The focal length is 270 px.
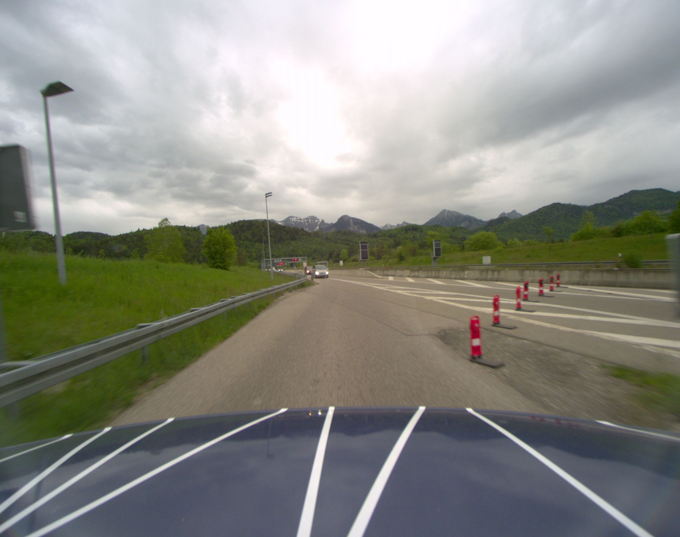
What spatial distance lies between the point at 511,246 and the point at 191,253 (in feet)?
207

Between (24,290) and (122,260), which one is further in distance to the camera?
(122,260)

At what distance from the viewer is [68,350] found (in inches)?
185

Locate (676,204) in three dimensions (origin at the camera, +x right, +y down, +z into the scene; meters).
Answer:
(34.66, -6.58, 28.90)

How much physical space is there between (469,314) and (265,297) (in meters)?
8.20

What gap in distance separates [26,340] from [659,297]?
18685 mm

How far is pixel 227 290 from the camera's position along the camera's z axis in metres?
16.5

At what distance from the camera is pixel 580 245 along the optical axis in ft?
132

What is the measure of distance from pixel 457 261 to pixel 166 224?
51.7m

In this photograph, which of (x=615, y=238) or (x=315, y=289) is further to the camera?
(x=615, y=238)

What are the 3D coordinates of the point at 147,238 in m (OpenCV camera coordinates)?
(-29.39, -4.52, 40.10)

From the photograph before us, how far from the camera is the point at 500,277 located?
19963 mm

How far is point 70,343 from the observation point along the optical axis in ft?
16.1

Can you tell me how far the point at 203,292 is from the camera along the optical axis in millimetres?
14484

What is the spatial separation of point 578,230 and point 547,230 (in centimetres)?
1135

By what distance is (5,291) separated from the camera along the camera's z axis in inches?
264

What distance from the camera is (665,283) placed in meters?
12.0

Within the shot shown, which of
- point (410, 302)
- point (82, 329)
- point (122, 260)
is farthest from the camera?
point (122, 260)

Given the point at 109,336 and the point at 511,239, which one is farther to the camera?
the point at 511,239

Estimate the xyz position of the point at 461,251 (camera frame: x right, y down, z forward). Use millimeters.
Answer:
(27595, -3821, 62307)

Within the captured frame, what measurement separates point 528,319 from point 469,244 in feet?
216

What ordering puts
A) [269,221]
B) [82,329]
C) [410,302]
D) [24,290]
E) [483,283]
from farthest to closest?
[269,221], [483,283], [410,302], [24,290], [82,329]

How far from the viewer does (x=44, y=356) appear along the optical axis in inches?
169
